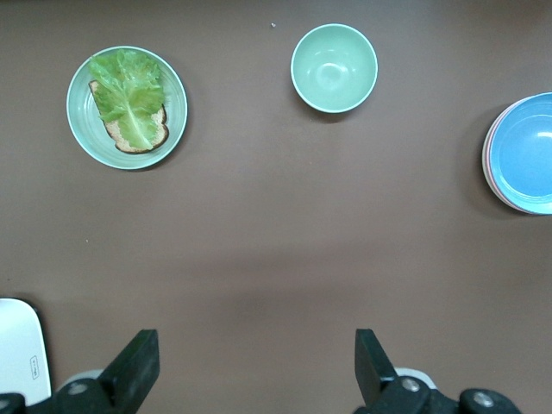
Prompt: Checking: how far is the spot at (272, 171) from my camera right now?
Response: 57.7 cm

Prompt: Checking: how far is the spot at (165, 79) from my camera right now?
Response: 55.7 cm

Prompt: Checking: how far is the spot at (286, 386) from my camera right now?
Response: 60.9 cm

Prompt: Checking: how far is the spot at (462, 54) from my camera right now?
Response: 56.0 cm

